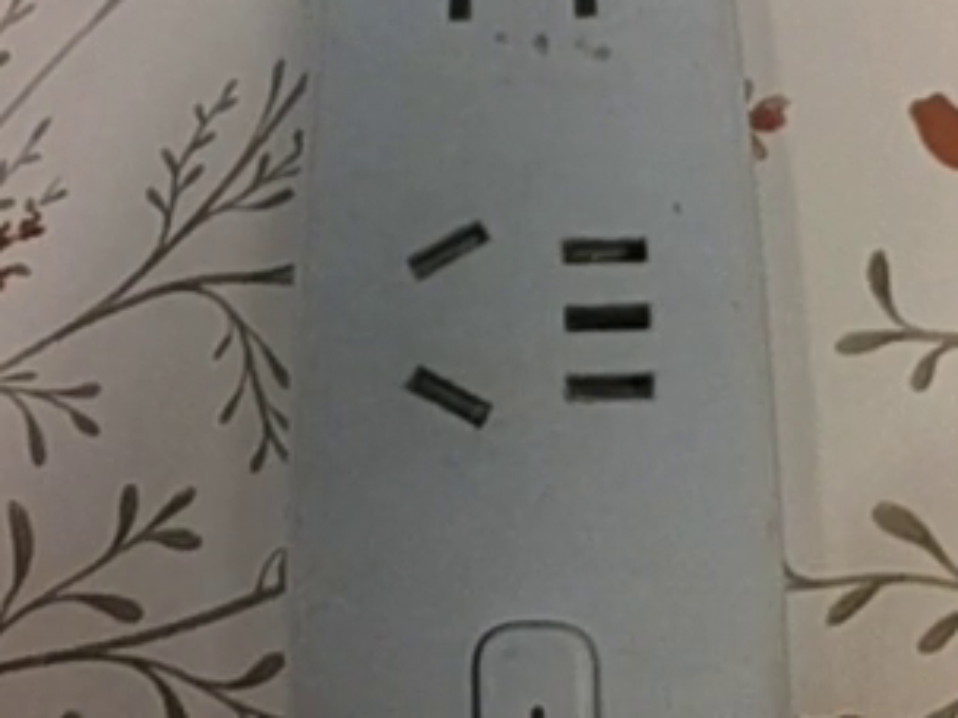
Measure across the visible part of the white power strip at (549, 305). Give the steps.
Actual size ~ 4.2 cm
Endpoints: (305, 305), (763, 305)
Apparent size = 763 - 305 = 458 px
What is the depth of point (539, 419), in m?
0.094
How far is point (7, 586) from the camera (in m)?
0.124
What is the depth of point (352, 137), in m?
0.104
